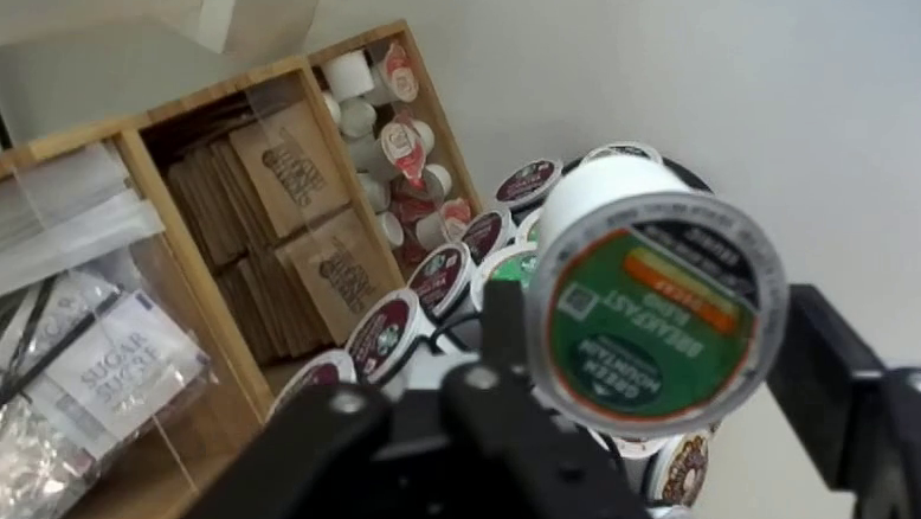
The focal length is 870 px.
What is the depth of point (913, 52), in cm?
49.3
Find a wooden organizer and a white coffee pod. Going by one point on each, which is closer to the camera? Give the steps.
Wooden organizer: pixel (223, 409), depth ≈ 40.2 cm
White coffee pod: pixel (656, 321), depth ≈ 16.0 cm
Depths: 16.0 < 40.2
Answer: white coffee pod
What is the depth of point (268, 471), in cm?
10.2
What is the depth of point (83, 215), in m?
0.37
